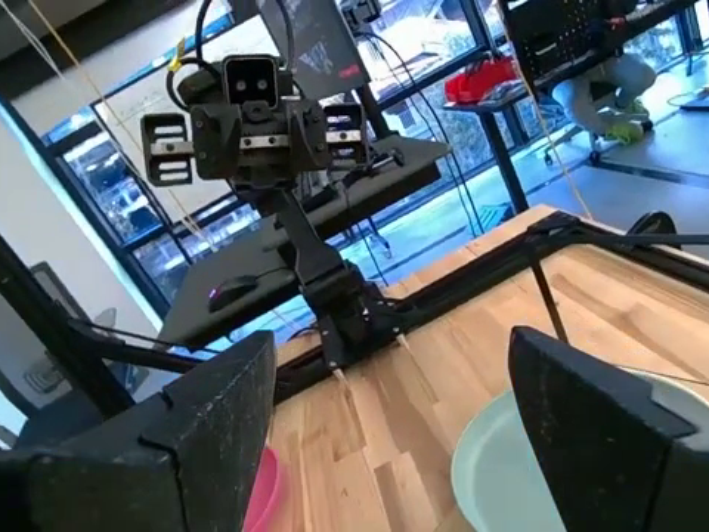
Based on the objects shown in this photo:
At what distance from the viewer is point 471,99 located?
2694 mm

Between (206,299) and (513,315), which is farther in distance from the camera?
(206,299)

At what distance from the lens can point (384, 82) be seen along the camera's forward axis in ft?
11.147

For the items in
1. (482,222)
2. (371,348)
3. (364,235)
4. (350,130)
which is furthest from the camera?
(364,235)

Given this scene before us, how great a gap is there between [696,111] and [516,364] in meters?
4.041

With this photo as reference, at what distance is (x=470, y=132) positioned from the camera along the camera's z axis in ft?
11.573

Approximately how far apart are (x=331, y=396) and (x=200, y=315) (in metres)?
0.501

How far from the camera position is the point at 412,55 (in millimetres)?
3383

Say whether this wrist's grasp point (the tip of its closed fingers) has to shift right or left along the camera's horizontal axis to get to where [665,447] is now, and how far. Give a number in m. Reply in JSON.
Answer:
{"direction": "right", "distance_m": 0.030}

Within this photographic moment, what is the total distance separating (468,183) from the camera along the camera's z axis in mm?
3638

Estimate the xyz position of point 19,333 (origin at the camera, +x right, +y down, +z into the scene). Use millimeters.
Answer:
(-1533, 308, 2142)

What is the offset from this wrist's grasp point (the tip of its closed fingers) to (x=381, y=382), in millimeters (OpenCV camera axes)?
(28, 141, 549)

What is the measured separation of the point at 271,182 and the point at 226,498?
1.204ft

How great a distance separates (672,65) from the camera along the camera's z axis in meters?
3.572

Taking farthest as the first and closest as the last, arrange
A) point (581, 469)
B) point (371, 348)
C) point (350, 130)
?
point (371, 348) > point (350, 130) > point (581, 469)

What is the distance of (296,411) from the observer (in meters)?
0.694

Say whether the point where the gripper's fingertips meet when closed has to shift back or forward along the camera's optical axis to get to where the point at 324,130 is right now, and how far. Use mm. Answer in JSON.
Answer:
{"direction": "forward", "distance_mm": 292}

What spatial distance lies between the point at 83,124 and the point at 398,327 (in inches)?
129.12

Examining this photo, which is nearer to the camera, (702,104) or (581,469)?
(581,469)

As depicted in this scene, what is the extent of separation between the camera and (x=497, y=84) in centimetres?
260.0

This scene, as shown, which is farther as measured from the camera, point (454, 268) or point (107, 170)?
point (107, 170)

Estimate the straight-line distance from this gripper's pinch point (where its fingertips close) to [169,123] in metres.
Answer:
0.348

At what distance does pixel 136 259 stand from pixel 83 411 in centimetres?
160.6

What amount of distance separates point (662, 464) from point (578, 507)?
24 mm

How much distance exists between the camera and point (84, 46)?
306.4 cm

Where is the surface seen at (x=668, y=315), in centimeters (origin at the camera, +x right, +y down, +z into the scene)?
(34.1, 5.4, 52.0)

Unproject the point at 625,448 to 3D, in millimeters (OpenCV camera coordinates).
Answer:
(38, 26, 67)
